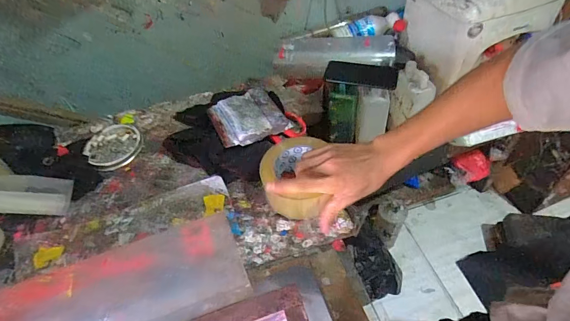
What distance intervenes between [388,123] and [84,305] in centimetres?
73.6

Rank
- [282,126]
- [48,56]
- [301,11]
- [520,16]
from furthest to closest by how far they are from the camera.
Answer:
[301,11] → [48,56] → [520,16] → [282,126]

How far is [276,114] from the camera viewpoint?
57.9cm

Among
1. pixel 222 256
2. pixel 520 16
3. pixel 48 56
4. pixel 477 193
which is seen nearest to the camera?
pixel 222 256

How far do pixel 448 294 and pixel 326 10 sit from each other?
37.90 inches

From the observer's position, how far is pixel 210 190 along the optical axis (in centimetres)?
52.7

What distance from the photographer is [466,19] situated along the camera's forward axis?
736 mm

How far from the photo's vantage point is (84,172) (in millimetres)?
573

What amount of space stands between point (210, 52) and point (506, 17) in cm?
75.0

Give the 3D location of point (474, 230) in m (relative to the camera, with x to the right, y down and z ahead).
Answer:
(0.643, 0.236, 1.147)

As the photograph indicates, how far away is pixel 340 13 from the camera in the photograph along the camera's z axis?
1.179 metres

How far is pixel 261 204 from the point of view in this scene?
0.508 m

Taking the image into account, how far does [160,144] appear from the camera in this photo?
61.8cm

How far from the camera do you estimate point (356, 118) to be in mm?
849

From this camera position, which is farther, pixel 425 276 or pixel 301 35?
pixel 425 276

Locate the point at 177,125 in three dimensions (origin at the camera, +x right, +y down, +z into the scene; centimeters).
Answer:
(-20.4, -6.7, 64.4)

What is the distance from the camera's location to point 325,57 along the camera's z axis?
0.863 metres

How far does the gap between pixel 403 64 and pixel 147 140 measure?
0.618 meters

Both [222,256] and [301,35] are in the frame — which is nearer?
[222,256]

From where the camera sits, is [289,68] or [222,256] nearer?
[222,256]

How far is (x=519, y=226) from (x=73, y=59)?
1.391 m

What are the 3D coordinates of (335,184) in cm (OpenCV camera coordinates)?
(6.2, 3.0, 42.2)

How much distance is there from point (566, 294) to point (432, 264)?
0.759 meters
